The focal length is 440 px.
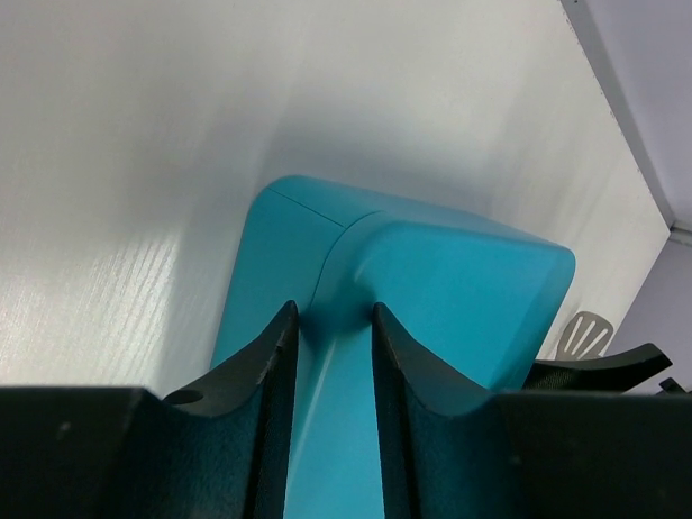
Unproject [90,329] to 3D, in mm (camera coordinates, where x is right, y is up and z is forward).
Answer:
(-90, -25, 154)

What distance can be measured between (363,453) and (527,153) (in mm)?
228

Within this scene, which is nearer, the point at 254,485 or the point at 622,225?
the point at 254,485

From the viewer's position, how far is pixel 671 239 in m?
0.732

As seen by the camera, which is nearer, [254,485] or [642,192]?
[254,485]

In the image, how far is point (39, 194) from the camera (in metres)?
0.129

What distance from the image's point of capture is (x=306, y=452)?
0.153 meters

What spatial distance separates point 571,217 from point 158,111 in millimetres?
361

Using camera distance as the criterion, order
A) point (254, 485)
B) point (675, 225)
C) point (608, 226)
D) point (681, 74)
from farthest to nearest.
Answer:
point (675, 225) > point (608, 226) > point (681, 74) > point (254, 485)

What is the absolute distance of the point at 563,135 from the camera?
326mm

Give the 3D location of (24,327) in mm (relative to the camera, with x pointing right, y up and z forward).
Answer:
(-104, -22, 140)

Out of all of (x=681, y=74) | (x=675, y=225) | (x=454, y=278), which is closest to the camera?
(x=454, y=278)

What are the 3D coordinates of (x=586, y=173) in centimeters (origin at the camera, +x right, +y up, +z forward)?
(20.8, 7.4, 37.9)

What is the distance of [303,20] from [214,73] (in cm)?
4.1

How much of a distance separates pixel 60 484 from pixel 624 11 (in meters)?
0.372

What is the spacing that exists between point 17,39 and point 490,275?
0.587 ft

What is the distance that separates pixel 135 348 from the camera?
168 millimetres

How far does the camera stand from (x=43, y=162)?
127 millimetres

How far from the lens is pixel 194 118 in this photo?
15.0 cm

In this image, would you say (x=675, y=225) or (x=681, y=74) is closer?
(x=681, y=74)

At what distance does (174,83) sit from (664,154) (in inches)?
20.28

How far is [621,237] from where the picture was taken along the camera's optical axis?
0.510 metres

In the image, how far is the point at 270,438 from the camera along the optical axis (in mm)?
85
